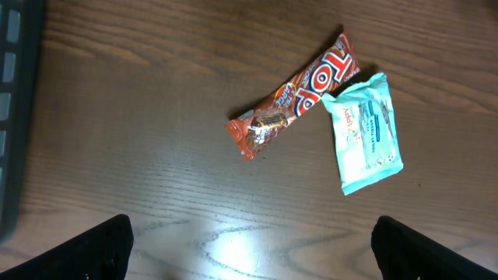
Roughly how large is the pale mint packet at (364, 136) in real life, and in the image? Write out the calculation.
Real span ~ 12.2 cm
Edges: (353, 84), (375, 182)
Span in pixels = sqrt((375 - 353)**2 + (182 - 84)**2) = 100 px
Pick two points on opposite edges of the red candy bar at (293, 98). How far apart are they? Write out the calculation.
Real span ~ 16.8 cm
Edges: (237, 142), (354, 51)
Span in pixels = sqrt((354 - 237)**2 + (142 - 51)**2) = 148 px
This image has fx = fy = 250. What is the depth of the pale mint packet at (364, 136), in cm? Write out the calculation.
Distance = focal length * real span / span in pixels = 250 * 12.2 / 100 = 30.5 cm
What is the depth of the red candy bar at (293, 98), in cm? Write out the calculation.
Distance = focal length * real span / span in pixels = 250 * 16.8 / 148 = 28.4 cm
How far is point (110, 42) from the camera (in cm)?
27.7
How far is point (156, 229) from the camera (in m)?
0.31
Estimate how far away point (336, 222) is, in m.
0.34
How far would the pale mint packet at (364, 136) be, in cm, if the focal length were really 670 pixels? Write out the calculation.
Distance = focal length * real span / span in pixels = 670 * 12.2 / 100 = 81.7 cm
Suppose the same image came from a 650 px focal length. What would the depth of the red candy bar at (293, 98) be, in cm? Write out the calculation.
Distance = focal length * real span / span in pixels = 650 * 16.8 / 148 = 73.8 cm
